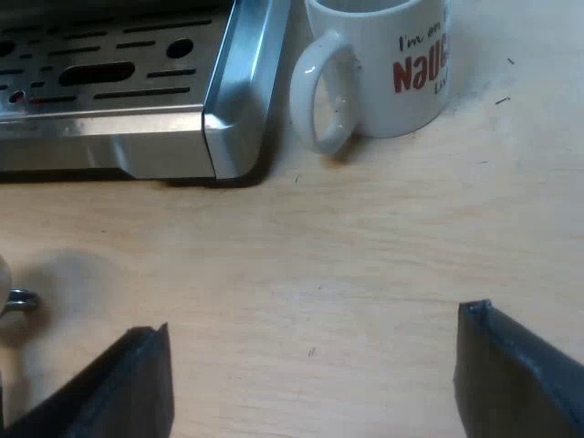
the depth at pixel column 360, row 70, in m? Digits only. 0.318
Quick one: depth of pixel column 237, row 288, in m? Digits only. 0.328
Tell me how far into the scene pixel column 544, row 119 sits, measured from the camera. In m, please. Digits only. 0.348
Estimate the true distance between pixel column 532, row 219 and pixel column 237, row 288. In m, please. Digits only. 0.172
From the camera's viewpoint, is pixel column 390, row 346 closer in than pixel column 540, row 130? yes
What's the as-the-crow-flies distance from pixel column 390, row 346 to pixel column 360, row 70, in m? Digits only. 0.154
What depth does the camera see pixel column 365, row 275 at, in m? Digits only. 0.315
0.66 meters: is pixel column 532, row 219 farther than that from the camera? no
